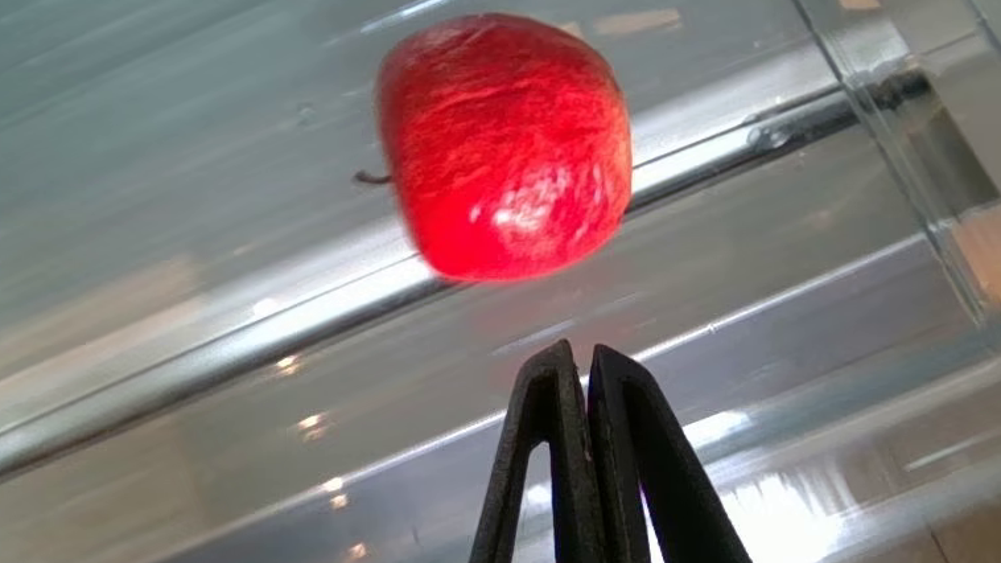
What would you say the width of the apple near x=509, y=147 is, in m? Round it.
0.07
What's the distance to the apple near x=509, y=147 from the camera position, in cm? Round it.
23
